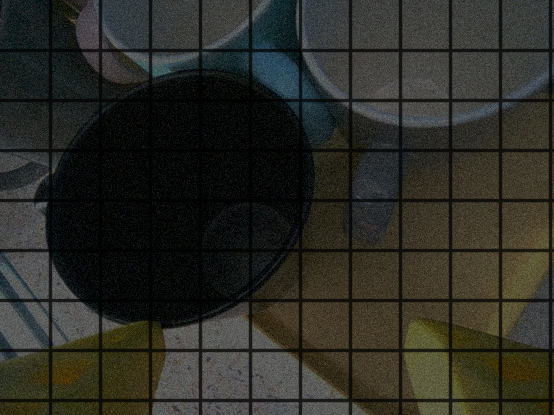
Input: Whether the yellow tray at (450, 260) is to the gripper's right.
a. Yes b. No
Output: a. Yes
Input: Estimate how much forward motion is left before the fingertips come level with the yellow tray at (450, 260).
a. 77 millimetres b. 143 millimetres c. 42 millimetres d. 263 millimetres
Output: a. 77 millimetres
